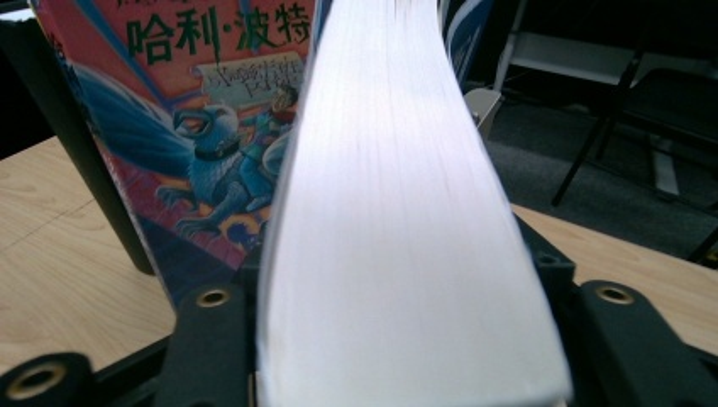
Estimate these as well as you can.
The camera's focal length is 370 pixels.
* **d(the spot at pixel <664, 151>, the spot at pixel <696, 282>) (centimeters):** 149.7
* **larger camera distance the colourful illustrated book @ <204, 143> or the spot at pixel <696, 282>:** spot at pixel <696, 282>
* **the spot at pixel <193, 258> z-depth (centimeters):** 26.7
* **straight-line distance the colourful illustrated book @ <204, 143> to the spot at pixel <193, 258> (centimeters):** 8.6
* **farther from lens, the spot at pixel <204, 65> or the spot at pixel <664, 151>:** spot at pixel <664, 151>
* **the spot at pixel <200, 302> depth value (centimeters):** 6.9
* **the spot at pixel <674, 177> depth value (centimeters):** 146.9
